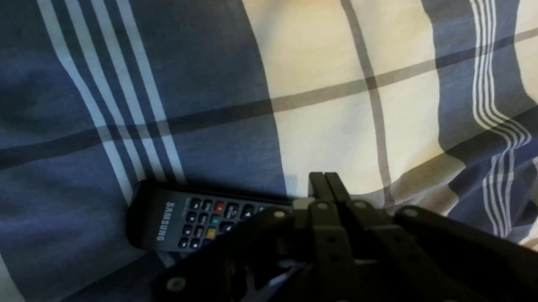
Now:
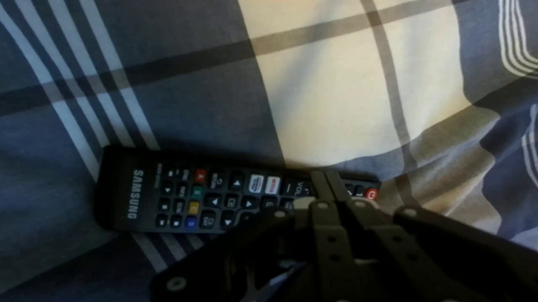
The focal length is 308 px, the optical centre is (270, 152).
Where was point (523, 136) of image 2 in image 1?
[484, 179]
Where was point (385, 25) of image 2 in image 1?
[379, 88]
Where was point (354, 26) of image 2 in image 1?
[355, 89]
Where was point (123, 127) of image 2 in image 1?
[159, 165]
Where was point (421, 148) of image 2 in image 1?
[399, 189]
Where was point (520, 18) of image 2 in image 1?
[491, 78]
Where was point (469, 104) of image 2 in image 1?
[441, 151]
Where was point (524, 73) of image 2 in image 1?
[490, 126]
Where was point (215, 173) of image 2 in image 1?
[231, 206]
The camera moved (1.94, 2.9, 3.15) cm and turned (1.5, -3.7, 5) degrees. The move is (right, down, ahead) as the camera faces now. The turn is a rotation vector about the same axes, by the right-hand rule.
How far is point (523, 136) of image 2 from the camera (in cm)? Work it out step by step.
In image 1: (484, 179)
Lens distortion: small
Corrected for the turn = (484, 179) rotated by (-1.5, 3.7, -5) degrees = (517, 168)
Shift in y = 168 - 136 = 32 px
Pixels from centre = 168 - 152 = 16 px
Depth = (focal length * move down - pixels from centre * move ahead) / shift = (308 * 2.9 - 16 * 3.15) / 32 = (893.2 - 50.4) / 32 = 842.8 / 32 = 26.3 cm
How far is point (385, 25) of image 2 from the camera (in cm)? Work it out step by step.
In image 1: (379, 88)
Lens distortion: small
Corrected for the turn = (379, 88) rotated by (-1.5, 3.7, -5) degrees = (395, 85)
Shift in y = 85 - 25 = 60 px
Pixels from centre = 85 - 152 = -67 px
Depth = (focal length * move down - pixels from centre * move ahead) / shift = (308 * 2.9 - (-67) * 3.15) / 60 = (893.2 - (-211.05)) / 60 = 1104.25 / 60 = 18.4 cm
